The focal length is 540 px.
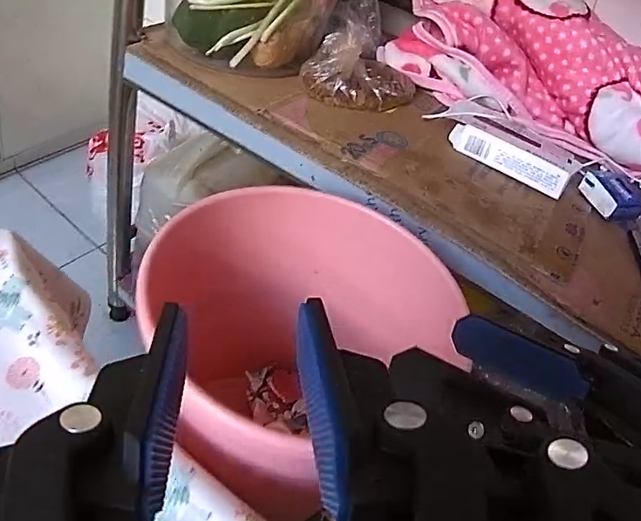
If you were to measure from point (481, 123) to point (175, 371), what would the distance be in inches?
19.19

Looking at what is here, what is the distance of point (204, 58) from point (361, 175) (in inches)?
8.98

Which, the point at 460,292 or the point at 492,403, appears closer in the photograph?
the point at 492,403

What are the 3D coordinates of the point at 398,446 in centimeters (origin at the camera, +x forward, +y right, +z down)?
(7.9, 1.3, 2.9)

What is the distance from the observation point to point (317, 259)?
0.45 metres

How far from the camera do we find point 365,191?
47.3cm

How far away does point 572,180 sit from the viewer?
0.53 meters

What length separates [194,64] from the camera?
1.780 ft

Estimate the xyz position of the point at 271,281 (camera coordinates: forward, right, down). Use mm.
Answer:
(459, -41, 18)

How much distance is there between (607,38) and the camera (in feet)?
1.80

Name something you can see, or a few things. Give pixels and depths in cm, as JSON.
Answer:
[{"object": "pink blanket", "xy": [555, 44], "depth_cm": 56.1}, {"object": "shelf rack", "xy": [425, 167], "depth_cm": 48.2}, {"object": "pink bucket", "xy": [294, 254], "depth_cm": 44.8}]

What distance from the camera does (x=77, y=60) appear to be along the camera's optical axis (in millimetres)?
1023

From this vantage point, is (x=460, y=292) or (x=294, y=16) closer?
(x=460, y=292)

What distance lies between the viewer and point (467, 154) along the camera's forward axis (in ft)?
1.69

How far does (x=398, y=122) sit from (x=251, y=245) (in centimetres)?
21.8

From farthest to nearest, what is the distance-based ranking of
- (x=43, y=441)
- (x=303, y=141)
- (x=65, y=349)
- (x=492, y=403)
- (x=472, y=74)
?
(x=472, y=74) > (x=303, y=141) > (x=65, y=349) > (x=492, y=403) > (x=43, y=441)

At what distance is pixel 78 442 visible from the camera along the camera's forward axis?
7.2cm

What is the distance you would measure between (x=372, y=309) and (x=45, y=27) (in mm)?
898
